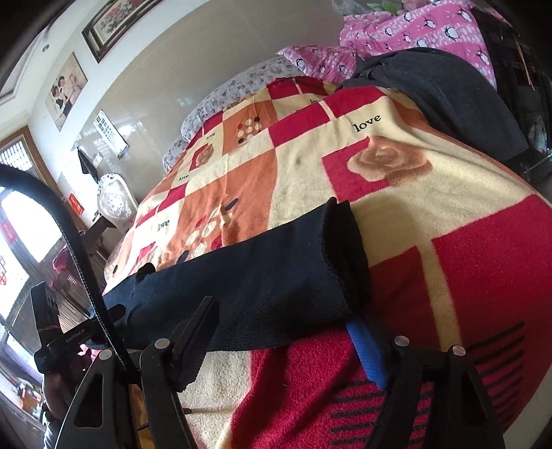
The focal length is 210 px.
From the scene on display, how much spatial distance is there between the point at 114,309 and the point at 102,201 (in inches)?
74.70

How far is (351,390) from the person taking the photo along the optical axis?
3.30 inches

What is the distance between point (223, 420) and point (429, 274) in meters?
0.153

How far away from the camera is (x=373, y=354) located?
0.068 meters

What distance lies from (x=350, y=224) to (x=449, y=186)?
94mm

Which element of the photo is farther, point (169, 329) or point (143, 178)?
point (143, 178)

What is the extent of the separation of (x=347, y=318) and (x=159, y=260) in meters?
0.375

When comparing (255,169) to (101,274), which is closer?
(255,169)

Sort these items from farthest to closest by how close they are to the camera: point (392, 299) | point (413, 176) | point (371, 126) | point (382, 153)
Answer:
1. point (371, 126)
2. point (382, 153)
3. point (413, 176)
4. point (392, 299)

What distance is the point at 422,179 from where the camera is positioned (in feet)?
0.485

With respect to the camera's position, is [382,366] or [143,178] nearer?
[382,366]

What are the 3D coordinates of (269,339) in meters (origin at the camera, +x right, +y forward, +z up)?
(-0.005, 0.118, -0.058)

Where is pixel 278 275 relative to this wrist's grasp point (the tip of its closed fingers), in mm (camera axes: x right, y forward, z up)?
(-1, 12, 15)

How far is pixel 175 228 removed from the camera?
0.427 metres

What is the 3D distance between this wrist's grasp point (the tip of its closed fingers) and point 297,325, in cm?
2.2

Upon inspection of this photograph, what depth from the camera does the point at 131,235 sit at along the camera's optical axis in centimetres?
58.0

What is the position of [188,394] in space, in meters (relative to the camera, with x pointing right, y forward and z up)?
(-0.069, 0.123, -0.117)

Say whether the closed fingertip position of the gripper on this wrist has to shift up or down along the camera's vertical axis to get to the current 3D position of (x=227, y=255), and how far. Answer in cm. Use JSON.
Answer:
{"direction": "up", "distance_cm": 2.6}

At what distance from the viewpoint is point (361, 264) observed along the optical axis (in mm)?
122

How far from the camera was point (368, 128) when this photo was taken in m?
0.280

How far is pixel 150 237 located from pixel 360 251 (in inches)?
21.20

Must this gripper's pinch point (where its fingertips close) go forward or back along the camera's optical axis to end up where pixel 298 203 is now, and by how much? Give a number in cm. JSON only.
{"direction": "forward", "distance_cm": 10.8}

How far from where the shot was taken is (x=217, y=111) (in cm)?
96.8

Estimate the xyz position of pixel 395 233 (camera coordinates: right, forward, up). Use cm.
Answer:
(8.1, 13.0, 0.7)

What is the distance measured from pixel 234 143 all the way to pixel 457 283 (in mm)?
878

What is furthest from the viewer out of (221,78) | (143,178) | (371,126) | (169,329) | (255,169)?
(143,178)

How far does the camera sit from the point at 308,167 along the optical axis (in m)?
0.301
